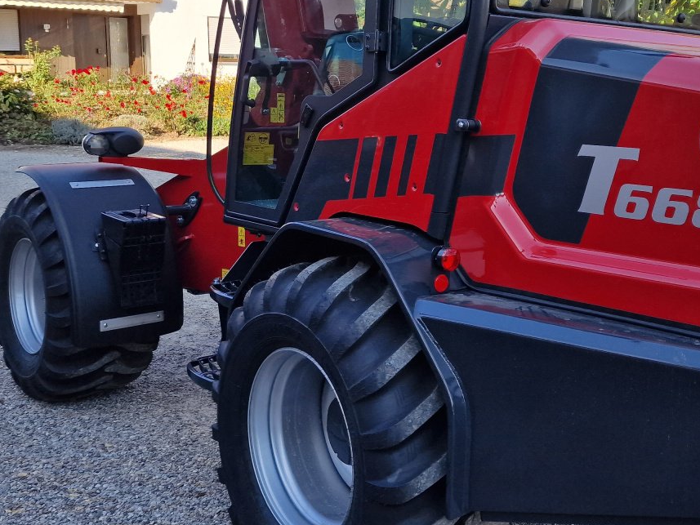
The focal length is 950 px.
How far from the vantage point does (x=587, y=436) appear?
2.35m

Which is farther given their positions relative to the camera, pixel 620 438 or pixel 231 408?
pixel 231 408

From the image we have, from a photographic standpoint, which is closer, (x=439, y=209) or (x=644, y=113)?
(x=644, y=113)

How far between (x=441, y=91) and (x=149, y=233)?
6.50ft

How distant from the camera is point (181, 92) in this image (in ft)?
61.1

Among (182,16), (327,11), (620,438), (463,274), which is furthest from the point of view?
(182,16)

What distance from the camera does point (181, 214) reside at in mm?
4568

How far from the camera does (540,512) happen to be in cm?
247

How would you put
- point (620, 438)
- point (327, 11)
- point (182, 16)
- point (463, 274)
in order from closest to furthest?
point (620, 438) → point (463, 274) → point (327, 11) → point (182, 16)

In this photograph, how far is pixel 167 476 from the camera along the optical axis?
13.0 ft

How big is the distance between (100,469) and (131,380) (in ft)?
2.73

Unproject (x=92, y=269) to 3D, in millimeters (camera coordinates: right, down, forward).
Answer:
(-1117, 24, 4320)

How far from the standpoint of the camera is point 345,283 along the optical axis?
2.74 metres

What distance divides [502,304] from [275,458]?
1028mm

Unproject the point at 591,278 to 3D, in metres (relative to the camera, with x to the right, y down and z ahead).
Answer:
(0.63, 0.04, 2.41)

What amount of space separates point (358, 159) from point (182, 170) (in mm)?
1736

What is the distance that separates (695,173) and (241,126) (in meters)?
2.17

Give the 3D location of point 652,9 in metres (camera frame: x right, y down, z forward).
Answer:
(1.05, -0.88, 3.14)

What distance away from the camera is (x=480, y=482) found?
254 cm

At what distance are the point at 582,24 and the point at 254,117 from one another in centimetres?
159

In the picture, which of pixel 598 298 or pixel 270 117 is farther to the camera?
pixel 270 117

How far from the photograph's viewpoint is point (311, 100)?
339cm

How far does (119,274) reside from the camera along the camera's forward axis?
14.2ft
